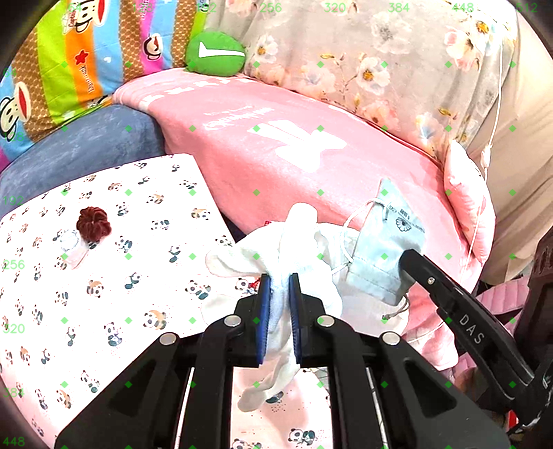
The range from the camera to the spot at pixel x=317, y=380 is 22.3 centimetres.
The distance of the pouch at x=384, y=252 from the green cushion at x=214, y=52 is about 124.2 centimetres.
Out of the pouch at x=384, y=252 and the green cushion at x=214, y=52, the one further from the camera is the green cushion.
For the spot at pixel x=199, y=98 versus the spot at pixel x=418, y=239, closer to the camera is the spot at pixel x=418, y=239.
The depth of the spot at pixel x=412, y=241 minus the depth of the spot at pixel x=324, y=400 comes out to -5.7 centimetres.
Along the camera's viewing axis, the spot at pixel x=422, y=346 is 41.3 centimetres out.
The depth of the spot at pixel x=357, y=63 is 67.2 centimetres.
